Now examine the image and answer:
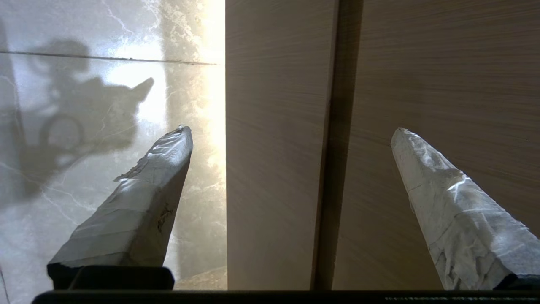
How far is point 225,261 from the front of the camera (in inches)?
31.45

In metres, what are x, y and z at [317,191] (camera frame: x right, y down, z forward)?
(0.044, 0.037, 0.264)

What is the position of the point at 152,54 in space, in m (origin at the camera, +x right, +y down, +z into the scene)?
(-0.259, -0.213, 0.589)

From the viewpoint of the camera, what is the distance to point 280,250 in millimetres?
336

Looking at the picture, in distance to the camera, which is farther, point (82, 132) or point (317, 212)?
point (82, 132)

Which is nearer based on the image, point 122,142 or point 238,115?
point 238,115

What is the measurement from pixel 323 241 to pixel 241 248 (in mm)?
209

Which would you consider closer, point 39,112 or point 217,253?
point 39,112

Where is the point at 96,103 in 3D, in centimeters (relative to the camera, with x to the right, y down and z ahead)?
(-36.1, -10.0, 55.6)

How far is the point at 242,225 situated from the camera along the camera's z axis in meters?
0.425

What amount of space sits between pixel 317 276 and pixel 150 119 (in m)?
0.505

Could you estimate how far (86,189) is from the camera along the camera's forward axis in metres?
0.580

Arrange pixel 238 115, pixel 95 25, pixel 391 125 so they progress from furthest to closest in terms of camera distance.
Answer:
pixel 95 25, pixel 238 115, pixel 391 125

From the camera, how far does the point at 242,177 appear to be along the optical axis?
0.404 metres

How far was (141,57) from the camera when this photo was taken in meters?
0.579

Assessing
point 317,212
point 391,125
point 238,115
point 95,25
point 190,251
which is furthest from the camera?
point 190,251

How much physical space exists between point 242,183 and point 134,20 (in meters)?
0.427

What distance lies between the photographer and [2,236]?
532mm

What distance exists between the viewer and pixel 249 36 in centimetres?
33.2

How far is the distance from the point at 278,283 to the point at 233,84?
0.276 metres

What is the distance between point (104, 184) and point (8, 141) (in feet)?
0.588

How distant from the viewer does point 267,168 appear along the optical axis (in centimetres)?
33.8

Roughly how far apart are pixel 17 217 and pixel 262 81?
1.902 feet
